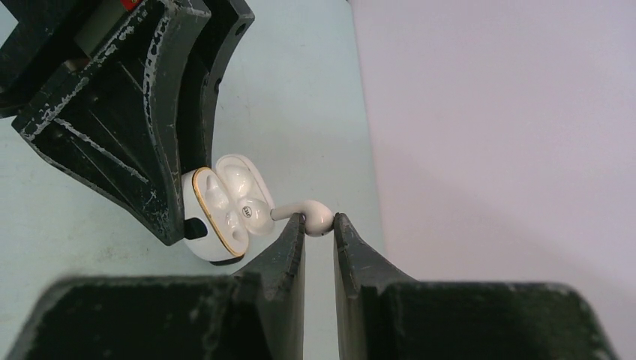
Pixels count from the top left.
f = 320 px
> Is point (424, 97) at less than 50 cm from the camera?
No
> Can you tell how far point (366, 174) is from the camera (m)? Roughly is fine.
Roughly 0.77 m
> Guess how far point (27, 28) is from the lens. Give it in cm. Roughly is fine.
Roughly 11 cm
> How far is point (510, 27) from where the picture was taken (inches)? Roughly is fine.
Roughly 25 in
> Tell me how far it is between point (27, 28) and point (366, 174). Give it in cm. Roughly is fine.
Roughly 69 cm
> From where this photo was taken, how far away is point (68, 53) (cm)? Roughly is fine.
Roughly 13 cm
